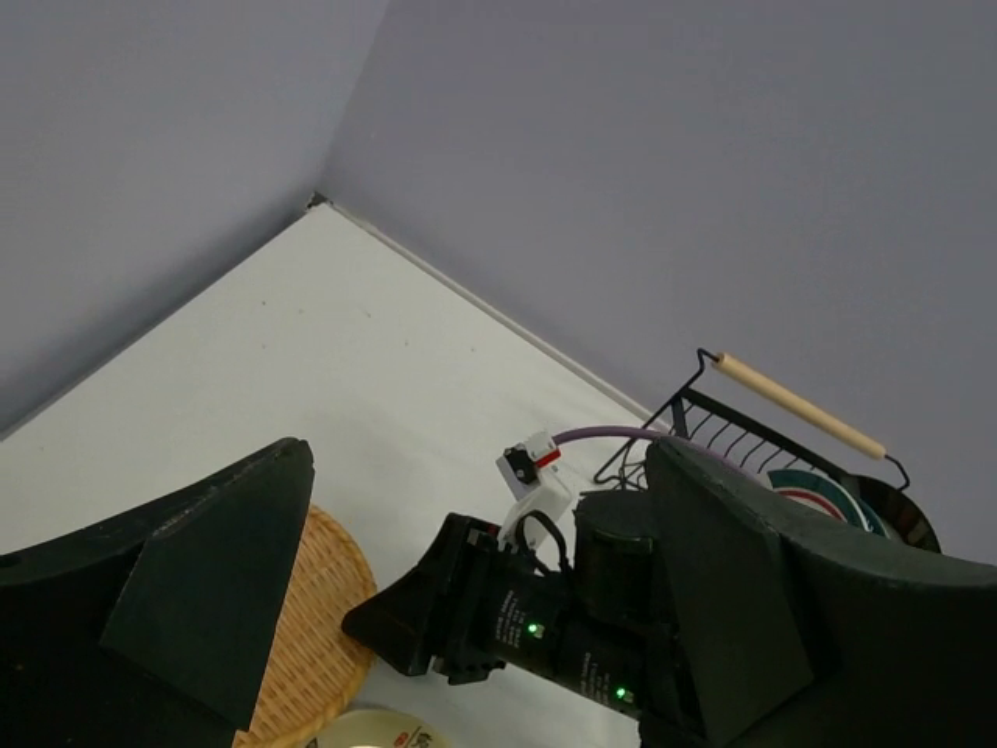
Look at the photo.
<question>Is the fingertip distance to the tan plate @ (317, 666) shorter than 22 inches?</question>
<answer>yes</answer>
